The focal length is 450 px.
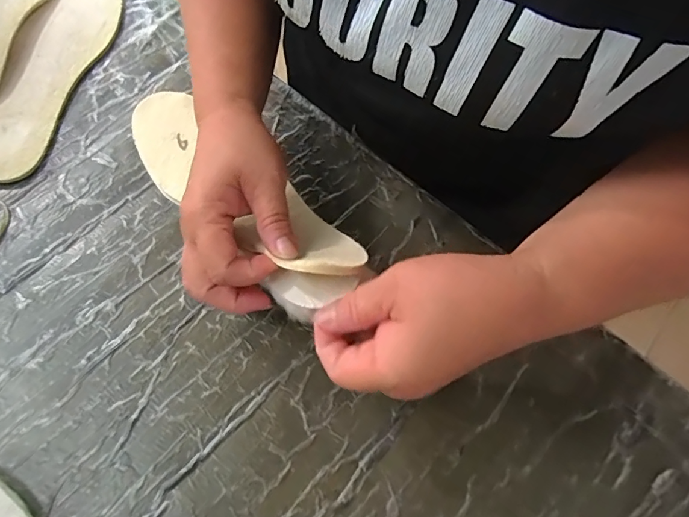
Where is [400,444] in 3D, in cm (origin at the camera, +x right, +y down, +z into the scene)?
(3.4, 12.4, 33.4)

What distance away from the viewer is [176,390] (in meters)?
0.33

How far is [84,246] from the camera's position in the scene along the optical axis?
0.35 m

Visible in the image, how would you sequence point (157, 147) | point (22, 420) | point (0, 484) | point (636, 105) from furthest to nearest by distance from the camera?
point (157, 147) → point (22, 420) → point (0, 484) → point (636, 105)

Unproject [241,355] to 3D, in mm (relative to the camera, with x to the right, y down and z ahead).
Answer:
(-79, 72, 341)

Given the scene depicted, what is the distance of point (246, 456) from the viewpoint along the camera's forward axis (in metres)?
0.32

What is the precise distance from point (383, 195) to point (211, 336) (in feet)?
0.62

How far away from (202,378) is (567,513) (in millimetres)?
251

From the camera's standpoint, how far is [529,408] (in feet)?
1.16

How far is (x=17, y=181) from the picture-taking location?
14.32 inches

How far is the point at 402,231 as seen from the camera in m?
0.39

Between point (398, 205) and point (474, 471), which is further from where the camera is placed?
point (398, 205)

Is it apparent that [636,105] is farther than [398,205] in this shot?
No

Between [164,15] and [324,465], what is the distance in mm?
466

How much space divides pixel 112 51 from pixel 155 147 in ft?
0.53

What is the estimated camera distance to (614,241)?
252 millimetres

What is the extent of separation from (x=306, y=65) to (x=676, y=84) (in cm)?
38.0

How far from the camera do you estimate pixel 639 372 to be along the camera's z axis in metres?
0.37

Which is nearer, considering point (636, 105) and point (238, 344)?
point (636, 105)

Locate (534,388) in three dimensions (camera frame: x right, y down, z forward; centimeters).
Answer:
(13.1, 9.0, 36.1)

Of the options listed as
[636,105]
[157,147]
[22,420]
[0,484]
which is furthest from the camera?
[157,147]

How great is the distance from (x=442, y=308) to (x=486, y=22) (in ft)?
0.44

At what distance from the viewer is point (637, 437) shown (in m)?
0.35
